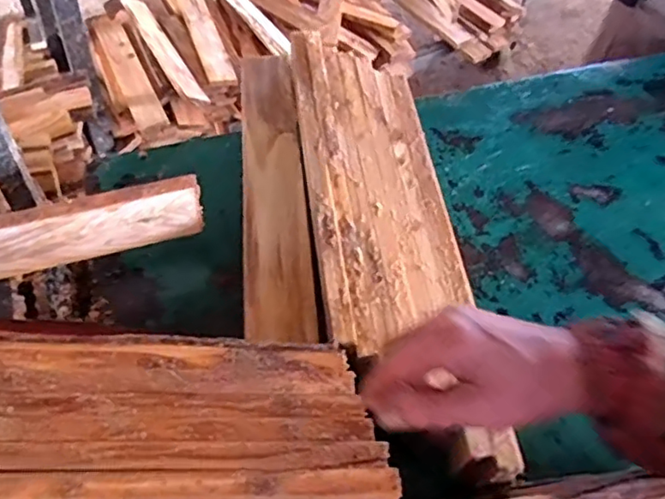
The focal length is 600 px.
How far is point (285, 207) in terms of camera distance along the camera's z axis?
2.281 feet

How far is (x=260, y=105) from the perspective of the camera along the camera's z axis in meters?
0.795

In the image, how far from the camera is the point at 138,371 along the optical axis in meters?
0.474

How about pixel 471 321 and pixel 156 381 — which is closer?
pixel 471 321

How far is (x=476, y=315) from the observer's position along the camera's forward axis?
370 mm

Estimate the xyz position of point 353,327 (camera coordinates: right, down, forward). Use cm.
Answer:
(1.7, 6.9, 53.4)

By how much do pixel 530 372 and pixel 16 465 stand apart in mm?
359

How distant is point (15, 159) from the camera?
764mm

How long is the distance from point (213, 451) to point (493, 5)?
194.8cm

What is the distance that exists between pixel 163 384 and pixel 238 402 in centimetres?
6.2

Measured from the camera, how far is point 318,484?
0.435 m

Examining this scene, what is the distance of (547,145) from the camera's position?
80.1cm

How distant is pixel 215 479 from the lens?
42.8 cm

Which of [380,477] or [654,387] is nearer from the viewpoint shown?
[654,387]

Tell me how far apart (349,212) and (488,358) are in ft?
0.971

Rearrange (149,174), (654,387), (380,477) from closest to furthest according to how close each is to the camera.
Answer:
(654,387) < (380,477) < (149,174)

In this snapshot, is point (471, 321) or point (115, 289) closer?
point (471, 321)

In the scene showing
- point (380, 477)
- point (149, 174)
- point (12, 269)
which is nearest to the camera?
point (380, 477)

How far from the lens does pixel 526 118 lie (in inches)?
32.64

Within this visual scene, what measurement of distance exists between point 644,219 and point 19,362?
0.686 metres

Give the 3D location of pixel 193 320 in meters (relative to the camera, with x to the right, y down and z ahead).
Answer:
(-0.146, 0.073, 0.616)

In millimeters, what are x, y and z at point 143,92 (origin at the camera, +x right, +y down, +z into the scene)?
(-474, -393, 1465)

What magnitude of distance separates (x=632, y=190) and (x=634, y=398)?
0.488m
